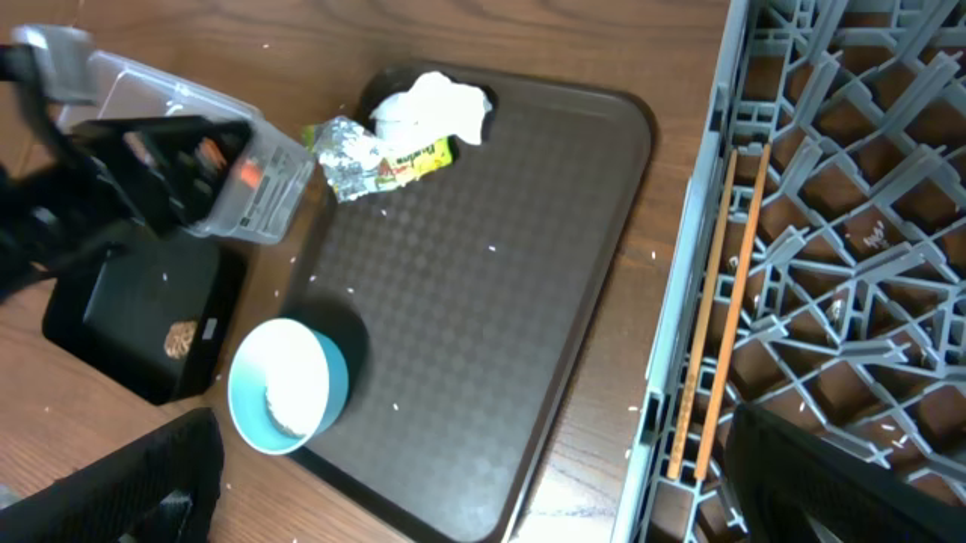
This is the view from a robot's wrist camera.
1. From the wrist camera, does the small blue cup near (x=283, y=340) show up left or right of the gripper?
Left.
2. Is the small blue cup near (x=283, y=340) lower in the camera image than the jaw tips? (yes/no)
No.
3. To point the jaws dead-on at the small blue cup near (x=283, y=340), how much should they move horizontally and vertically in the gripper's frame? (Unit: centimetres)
18.9 centimetres to the left, 18.5 centimetres down.
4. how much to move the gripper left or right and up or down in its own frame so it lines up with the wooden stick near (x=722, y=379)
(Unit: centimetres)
16.4 centimetres to the right, 13.4 centimetres down.
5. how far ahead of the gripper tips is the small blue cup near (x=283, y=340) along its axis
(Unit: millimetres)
Approximately 324 millimetres.
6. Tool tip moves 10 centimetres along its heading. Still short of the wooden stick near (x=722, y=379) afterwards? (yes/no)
Yes.
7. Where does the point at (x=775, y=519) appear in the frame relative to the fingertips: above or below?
Below.
